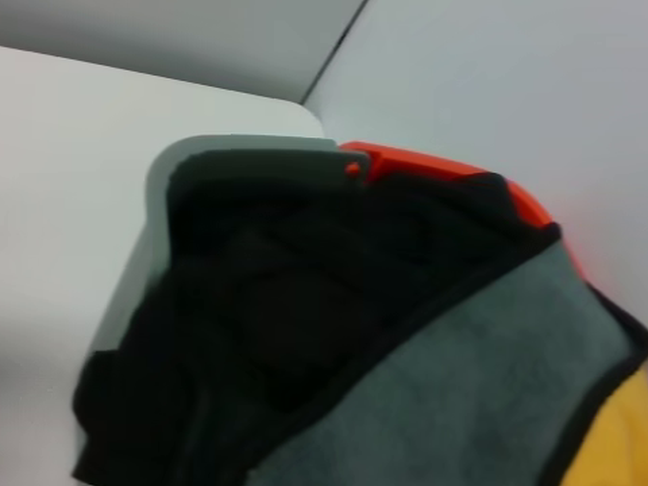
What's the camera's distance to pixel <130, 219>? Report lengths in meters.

about 0.586 meters

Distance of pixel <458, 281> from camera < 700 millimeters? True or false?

true

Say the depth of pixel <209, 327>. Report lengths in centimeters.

about 32.9 centimeters

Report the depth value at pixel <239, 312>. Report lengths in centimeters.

about 33.5 centimeters

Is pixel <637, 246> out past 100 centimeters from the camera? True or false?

false

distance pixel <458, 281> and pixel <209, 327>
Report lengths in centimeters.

about 12.0 centimeters

